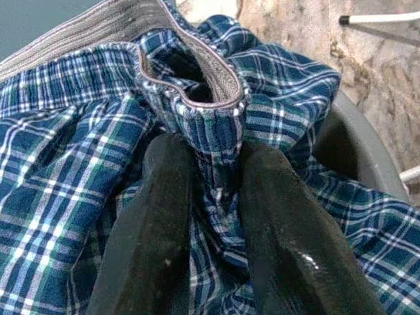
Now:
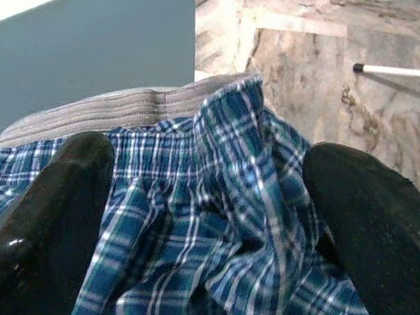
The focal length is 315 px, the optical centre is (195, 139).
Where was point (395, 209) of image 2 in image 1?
on the gripper
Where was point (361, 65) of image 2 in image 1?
[347, 16]
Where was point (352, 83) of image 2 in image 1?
[339, 36]
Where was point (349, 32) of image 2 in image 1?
out of view
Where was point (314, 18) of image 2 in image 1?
out of view
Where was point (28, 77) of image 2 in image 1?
[5, 27]
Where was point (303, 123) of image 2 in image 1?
hidden
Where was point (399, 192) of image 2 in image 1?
on the gripper
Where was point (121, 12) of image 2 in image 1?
out of view
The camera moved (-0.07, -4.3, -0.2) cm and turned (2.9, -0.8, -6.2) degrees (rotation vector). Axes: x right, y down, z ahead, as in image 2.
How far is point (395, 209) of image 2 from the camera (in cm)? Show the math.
Match in image 1: it moves with the camera, so can't triangulate
Depth ≈ 6.4 cm
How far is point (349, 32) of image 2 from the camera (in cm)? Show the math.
Match in image 1: out of view, so can't triangulate
Depth ≈ 102.4 cm
